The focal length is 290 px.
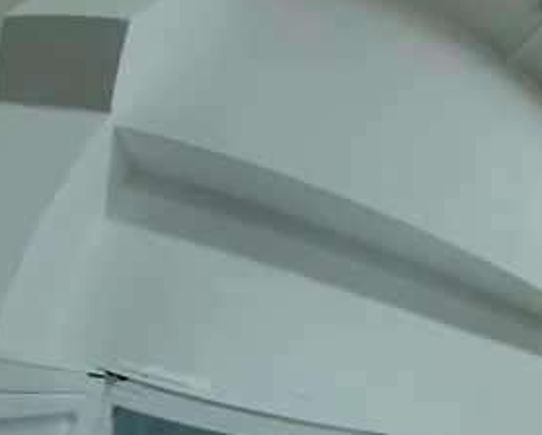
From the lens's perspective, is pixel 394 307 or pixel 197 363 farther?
pixel 394 307

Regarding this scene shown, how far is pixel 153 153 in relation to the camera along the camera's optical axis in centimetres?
75.3

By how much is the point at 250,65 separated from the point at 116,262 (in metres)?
0.614

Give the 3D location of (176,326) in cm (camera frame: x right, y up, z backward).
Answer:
(-21.8, -22.7, -63.7)

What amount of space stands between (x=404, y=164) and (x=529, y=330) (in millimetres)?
745

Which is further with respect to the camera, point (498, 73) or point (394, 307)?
point (498, 73)

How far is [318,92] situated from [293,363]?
0.721 m

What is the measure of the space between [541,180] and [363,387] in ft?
3.564

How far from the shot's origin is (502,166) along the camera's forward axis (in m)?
0.868

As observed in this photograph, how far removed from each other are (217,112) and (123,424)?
0.661m

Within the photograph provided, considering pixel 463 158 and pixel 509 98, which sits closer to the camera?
pixel 463 158

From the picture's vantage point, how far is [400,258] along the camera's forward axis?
78.4 cm

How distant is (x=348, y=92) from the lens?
87.3 centimetres

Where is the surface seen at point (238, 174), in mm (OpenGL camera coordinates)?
(-74, 99, -728)

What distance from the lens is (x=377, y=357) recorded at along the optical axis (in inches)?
24.97

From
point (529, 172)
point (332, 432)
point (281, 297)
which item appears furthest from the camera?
point (529, 172)

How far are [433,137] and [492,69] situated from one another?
931 mm

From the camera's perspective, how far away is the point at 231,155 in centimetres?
68.9

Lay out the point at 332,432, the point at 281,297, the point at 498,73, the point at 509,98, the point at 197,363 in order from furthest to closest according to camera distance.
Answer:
the point at 498,73 > the point at 509,98 > the point at 281,297 > the point at 197,363 > the point at 332,432

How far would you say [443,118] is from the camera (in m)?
0.922

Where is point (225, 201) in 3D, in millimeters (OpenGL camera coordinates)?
(-117, 41, -811)

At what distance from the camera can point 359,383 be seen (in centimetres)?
59.8

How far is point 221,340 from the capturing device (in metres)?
0.629
